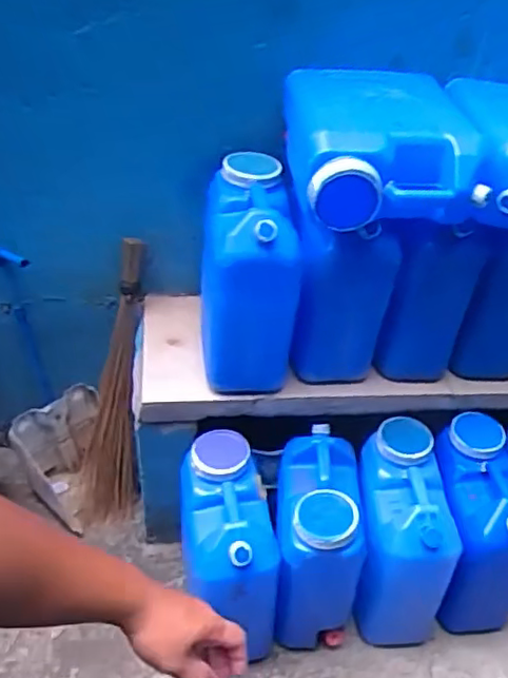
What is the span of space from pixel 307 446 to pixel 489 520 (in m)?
0.410

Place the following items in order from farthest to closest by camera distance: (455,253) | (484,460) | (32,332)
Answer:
(32,332), (484,460), (455,253)

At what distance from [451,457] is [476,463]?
0.183 feet

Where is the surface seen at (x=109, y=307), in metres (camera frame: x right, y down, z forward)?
(-0.355, -0.079, 1.602)

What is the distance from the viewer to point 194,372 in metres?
1.456

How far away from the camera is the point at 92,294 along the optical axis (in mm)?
1572

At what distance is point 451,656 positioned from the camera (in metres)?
1.443

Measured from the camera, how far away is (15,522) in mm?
507

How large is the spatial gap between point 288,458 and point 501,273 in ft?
1.991

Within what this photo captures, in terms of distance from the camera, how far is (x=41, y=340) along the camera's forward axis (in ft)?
5.453

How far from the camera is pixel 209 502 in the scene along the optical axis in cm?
132.5

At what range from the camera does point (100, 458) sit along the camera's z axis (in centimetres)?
170.3

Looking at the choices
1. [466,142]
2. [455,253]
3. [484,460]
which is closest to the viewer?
[466,142]

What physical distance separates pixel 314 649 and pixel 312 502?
1.379 ft

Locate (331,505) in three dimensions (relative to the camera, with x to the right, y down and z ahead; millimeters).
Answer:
(152, 324, 1242)

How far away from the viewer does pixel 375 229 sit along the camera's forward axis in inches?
46.59

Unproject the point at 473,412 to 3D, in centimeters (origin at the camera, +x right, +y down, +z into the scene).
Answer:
(51.7, 17.3, 147.1)

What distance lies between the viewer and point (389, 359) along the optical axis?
1462mm

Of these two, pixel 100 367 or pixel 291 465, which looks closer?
pixel 291 465

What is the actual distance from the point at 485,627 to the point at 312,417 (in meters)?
0.650

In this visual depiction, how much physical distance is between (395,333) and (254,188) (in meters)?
0.456

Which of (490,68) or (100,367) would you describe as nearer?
(490,68)

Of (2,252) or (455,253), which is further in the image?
(2,252)
